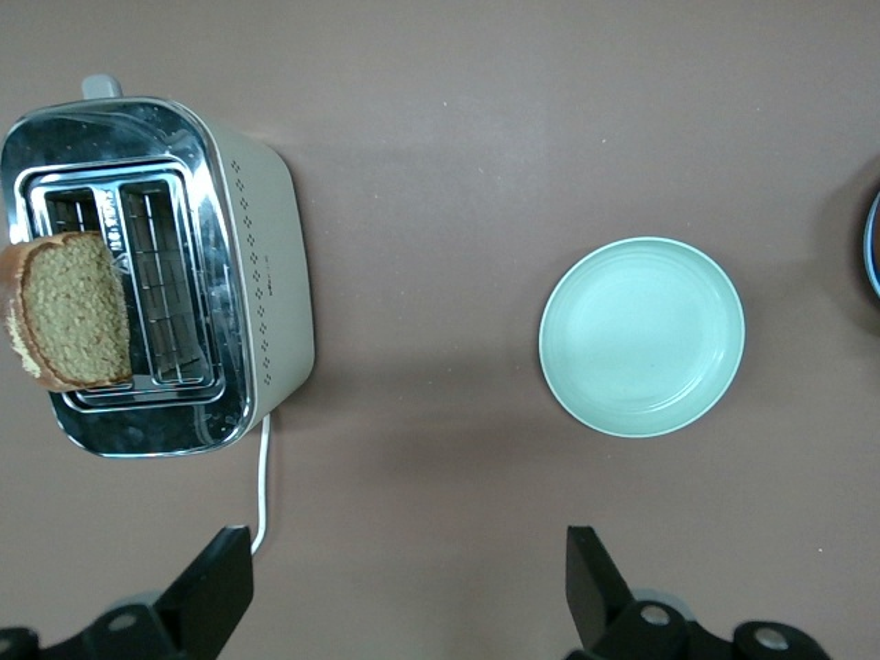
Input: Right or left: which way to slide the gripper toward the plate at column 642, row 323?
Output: Right.
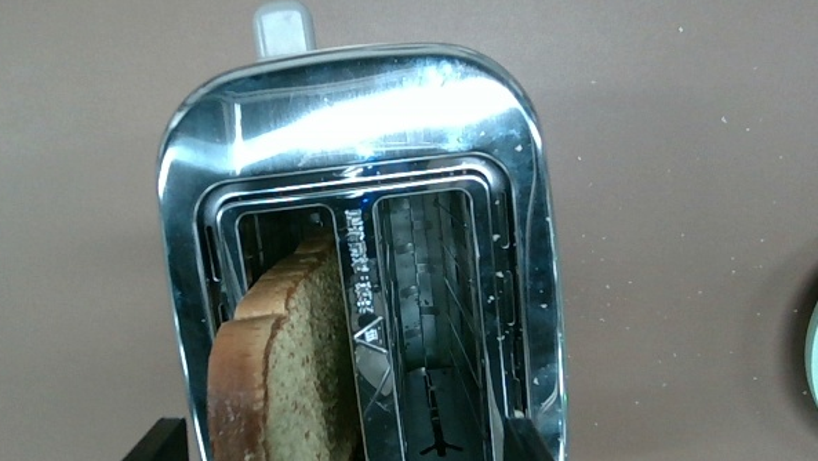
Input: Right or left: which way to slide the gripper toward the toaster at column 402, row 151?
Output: Right.
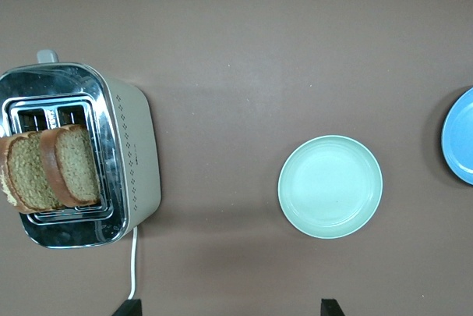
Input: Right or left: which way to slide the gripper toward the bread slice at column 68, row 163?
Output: Left.
